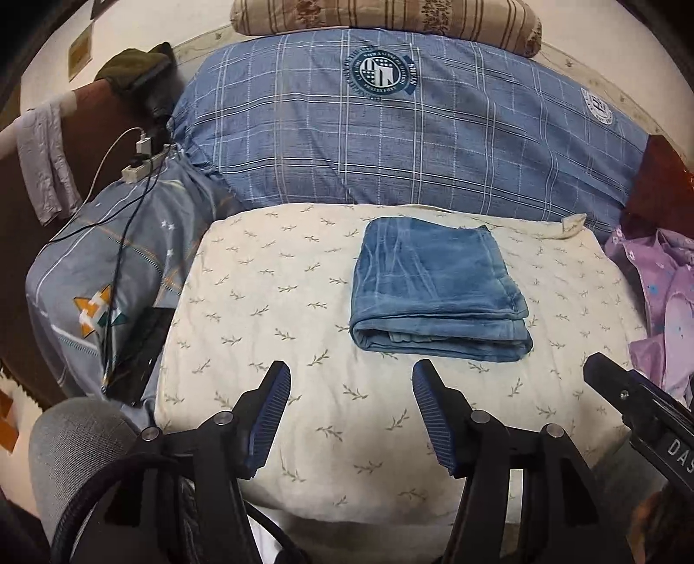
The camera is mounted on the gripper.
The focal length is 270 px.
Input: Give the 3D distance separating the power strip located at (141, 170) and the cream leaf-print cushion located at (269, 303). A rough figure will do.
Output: The power strip located at (141, 170) and the cream leaf-print cushion located at (269, 303) sit about 611 millimeters from each other.
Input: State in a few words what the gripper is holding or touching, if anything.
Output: Nothing; its jaws are open and empty.
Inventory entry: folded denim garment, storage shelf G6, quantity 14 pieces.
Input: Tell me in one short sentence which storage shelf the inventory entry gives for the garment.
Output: The entry gives storage shelf G6.
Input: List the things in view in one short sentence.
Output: There is a folded blue cloth item, a cream leaf-print surface, a blue plaid cover, a striped beige roll, a power strip with cables, some purple fabric and a black gripper.
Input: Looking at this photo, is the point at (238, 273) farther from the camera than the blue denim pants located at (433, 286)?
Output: yes
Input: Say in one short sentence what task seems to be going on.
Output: Someone seems to be folding or handling a garment with a gripper.
